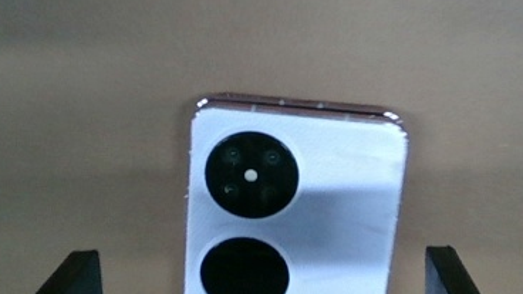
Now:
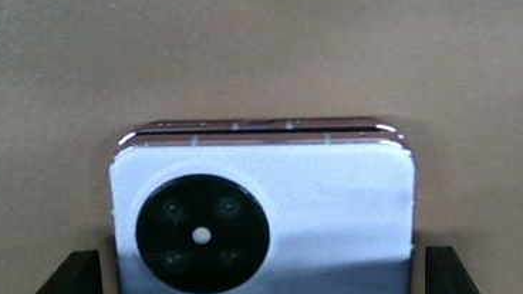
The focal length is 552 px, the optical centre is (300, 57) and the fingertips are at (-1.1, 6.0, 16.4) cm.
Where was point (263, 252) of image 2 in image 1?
[292, 192]
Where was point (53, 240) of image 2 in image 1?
[140, 171]
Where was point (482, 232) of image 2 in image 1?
[455, 202]
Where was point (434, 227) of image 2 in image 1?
[417, 192]
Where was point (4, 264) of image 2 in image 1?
[102, 185]
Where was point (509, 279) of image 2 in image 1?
[469, 240]
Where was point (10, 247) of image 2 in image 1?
[109, 172]
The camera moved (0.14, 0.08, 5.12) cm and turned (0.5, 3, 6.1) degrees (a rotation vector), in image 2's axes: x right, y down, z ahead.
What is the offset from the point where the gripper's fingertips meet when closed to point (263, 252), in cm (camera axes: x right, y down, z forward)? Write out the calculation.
In image 1: (292, 192)
Lens distortion: small
Without the rotation = (292, 192) rotated by (-0.5, -3, -6.1) degrees = (278, 199)
Parallax in y = 199 - 252 = -53 px
Pixels from centre = 199 - 57 = 142 px
Depth = (focal length * move down - pixels from centre * move ahead) / parallax = (552 * 0.08 - 142 * 5.12) / (-53) = (44.16 - 727.04) / (-53) = -682.88 / (-53) = 12.9 cm
Right of the camera = (x - centre x) * depth / focal length = (263 - 300) * 12.9 / 552 = -0.9 cm
Down from the camera = (y - centre y) * depth / focal length = (252 - 57) * 12.9 / 552 = 4.6 cm
Offset = (right, down, depth) - fingertips = (-0.9, 4.6, 12.9) - (-1.1, 6.0, 16.4) = (0.2, -1.4, -3.5) cm
Between the fingers? maybe
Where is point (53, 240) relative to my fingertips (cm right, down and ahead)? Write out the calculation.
In image 1: (140, 171)
Lens distortion: small
Without the rotation = (140, 171) rotated by (-0.5, -3, -6.1) degrees = (121, 196)
Parallax in x = 121 - 53 = 68 px
Pixels from centre = 121 - 300 = -179 px
Depth = (focal length * move right - pixels from centre * move ahead) / parallax = (552 * 0.14 - (-179) * 5.12) / 68 = (77.28 - (-916.48)) / 68 = 993.76 / 68 = 14.6 cm
Right of the camera = (x - centre x) * depth / focal length = (53 - 300) * 14.6 / 552 = -6.5 cm
Down from the camera = (y - centre y) * depth / focal length = (240 - 57) * 14.6 / 552 = 4.8 cm
Offset = (right, down, depth) - fingertips = (-6.5, 4.8, 14.6) - (-1.1, 6.0, 16.4) = (-5.4, -1.2, -1.8) cm
Between the fingers? no
